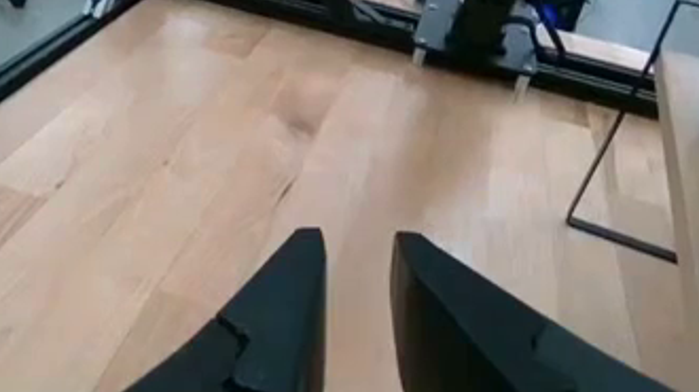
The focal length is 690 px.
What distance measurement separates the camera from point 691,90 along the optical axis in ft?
1.273

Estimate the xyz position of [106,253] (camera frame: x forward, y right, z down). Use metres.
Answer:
(0.400, -0.143, 0.034)

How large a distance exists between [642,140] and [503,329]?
2.099 feet

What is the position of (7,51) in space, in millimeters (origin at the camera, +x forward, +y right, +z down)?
(2129, -1111, -466)

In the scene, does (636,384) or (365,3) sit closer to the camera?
(636,384)

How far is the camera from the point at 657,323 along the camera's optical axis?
45.7cm

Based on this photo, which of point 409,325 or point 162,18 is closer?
point 409,325

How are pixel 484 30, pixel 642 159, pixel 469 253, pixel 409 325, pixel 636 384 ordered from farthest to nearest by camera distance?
1. pixel 484 30
2. pixel 642 159
3. pixel 469 253
4. pixel 409 325
5. pixel 636 384

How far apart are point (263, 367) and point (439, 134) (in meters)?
0.538

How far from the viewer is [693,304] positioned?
247mm

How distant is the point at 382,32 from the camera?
708 mm

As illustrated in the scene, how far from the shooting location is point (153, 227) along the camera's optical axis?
0.427 m

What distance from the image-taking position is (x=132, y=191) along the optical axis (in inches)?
17.74

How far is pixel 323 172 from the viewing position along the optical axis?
51.2cm

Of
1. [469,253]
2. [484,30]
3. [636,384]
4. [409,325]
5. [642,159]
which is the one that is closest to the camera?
[636,384]

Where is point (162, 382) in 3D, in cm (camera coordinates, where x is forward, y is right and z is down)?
(6.2, -1.7, 1.7)

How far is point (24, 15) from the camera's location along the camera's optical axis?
91.73 inches

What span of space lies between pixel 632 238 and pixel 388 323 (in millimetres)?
225

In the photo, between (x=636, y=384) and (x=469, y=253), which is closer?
(x=636, y=384)

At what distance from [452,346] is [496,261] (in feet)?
1.328

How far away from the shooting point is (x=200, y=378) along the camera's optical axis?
0.063m

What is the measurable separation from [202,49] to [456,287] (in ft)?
1.910

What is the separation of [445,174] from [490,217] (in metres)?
0.053
